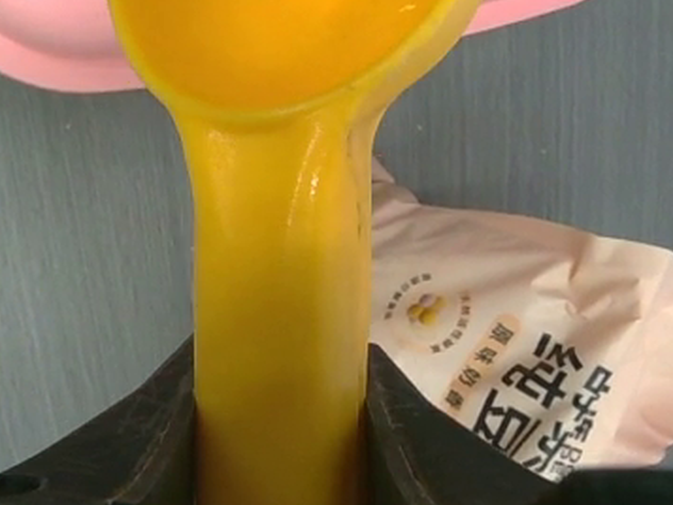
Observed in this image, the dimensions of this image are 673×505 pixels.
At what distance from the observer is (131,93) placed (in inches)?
14.40

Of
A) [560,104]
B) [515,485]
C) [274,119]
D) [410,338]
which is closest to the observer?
[515,485]

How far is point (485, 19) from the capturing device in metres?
0.350

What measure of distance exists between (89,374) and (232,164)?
319 mm

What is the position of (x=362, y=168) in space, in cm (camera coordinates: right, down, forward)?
(0.4, -1.2, 11.0)

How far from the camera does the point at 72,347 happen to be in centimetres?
38.0

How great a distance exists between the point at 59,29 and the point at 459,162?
0.275m

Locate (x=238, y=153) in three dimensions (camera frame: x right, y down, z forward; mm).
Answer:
(-13, -14, 101)

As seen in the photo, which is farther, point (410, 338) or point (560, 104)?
point (560, 104)

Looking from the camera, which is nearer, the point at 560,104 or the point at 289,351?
the point at 289,351

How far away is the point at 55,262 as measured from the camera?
0.366m

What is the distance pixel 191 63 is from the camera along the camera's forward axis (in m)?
0.107

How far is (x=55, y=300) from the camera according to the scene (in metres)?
0.370

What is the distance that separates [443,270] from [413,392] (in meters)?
0.219

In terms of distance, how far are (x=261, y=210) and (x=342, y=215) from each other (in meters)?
0.012

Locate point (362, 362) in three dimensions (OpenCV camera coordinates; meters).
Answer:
(0.004, 0.016, 0.111)

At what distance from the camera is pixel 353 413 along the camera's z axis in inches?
4.20

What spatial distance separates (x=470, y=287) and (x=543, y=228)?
0.140 ft

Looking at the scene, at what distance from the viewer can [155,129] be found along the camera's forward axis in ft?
1.231

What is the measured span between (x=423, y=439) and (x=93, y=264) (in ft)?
1.035

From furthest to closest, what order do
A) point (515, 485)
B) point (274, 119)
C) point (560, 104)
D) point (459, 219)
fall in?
point (560, 104)
point (459, 219)
point (274, 119)
point (515, 485)

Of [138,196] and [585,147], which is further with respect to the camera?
[585,147]

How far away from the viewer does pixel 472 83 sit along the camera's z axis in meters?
0.458
